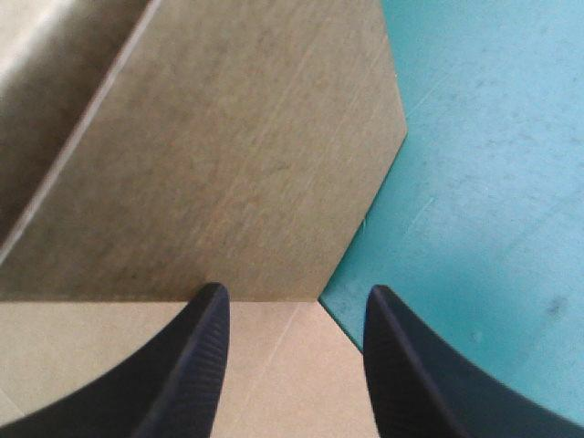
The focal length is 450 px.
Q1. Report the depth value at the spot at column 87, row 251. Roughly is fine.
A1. Roughly 8 centimetres

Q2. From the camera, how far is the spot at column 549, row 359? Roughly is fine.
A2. Roughly 20 centimetres

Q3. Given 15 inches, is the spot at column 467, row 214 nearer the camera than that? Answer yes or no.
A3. Yes

